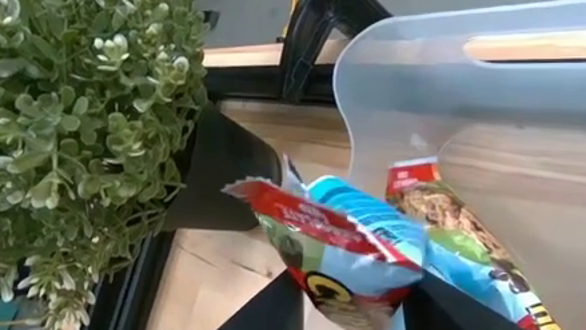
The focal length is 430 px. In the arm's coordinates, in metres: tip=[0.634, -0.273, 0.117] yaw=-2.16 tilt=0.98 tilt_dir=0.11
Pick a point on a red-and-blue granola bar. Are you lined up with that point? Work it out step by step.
Red-and-blue granola bar: pixel (338, 250)
Spot straight below the gripper: (508, 313)
Error right in the picture ≈ 0.014 m (as if seen from straight overhead; perspective puts the point's pixel left of the landing spot)
Error up in the picture ≈ 0.002 m
Picture right, in the arm's axes = (cos(yaw), sin(yaw)) = (cos(-2.16), sin(-2.16)) = (-0.556, -0.831)
Picture up, in the arm's axes = (-sin(yaw), cos(yaw)) = (0.831, -0.556)
Move = error right * picture right + error up * picture up = 0.014 * (-0.556, -0.831) + 0.002 * (0.831, -0.556) = (-0.006, -0.013) m
New position = tip + move = (0.634, -0.273) + (-0.006, -0.013) = (0.628, -0.286) m
Length of the move = sqrt((-0.006)^2 + (-0.013)^2) = 0.014 m
Lined up (within 0.02 m)? 0.014 < 0.02, so yes
